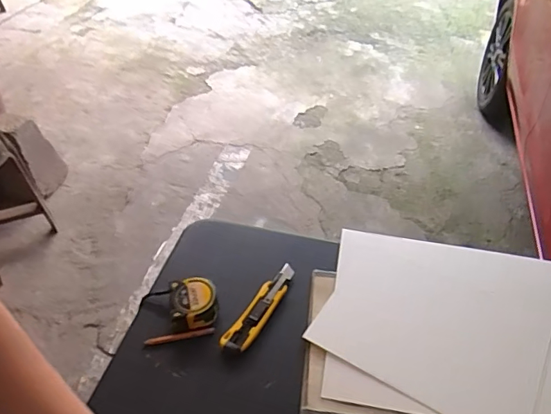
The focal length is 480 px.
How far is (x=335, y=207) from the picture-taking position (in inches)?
76.62

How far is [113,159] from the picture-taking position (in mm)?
2167

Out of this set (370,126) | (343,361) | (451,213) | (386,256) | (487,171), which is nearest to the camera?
(343,361)

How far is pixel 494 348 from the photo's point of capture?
2.172 feet

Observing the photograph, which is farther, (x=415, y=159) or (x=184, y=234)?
(x=415, y=159)

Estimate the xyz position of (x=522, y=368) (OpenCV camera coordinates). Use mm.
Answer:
(326, 213, 635)

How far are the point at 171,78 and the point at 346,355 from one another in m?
2.41

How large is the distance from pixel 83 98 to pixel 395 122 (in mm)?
1671

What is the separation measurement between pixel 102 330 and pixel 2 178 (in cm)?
61.0

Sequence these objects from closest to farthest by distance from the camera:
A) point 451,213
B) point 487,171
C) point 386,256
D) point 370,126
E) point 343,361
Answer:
1. point 343,361
2. point 386,256
3. point 451,213
4. point 487,171
5. point 370,126

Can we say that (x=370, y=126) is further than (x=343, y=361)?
Yes

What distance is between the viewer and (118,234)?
5.939ft

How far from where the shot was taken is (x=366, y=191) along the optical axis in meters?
2.04

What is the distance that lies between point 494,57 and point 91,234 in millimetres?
2088

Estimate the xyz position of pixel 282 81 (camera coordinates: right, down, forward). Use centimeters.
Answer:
(3.9, -72.6, 277.6)

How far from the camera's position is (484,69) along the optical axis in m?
2.55

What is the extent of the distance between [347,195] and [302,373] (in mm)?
1396

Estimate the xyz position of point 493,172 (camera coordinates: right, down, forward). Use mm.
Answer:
(985, -155, 2169)

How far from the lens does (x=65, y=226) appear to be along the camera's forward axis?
180.5 cm

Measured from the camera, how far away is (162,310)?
68.0 centimetres

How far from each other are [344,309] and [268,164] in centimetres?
161.3

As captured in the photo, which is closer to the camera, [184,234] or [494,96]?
[184,234]

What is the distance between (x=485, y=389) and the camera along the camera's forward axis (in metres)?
0.62
